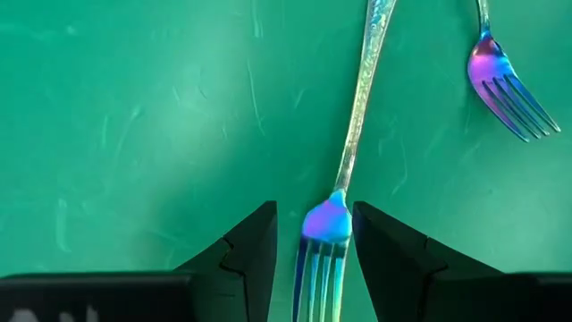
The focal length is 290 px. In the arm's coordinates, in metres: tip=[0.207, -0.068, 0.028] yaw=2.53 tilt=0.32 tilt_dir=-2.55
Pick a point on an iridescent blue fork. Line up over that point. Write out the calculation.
Iridescent blue fork: pixel (344, 187)
Spot straight below the gripper: (301, 198)
Offset right in the picture: about 0.022 m
Offset up in the picture: about 0.006 m
Picture right, in the arm's axes = (cos(yaw), sin(yaw)) = (cos(2.53), sin(2.53)) = (-0.819, 0.574)
Picture up, in the arm's axes = (-sin(yaw), cos(yaw)) = (-0.574, -0.819)
Move = offset right * picture right + offset up * picture up = 0.022 * (-0.819, 0.574) + 0.006 * (-0.574, -0.819) = (-0.021, 0.008) m
Target = tip + move = (0.207, -0.068) + (-0.021, 0.008) = (0.186, -0.060) m
Length of the move = sqrt((-0.021)^2 + 0.008^2) = 0.022 m
Lined up to begin with (within 0.02 m)? 0.022 >= 0.02, so no
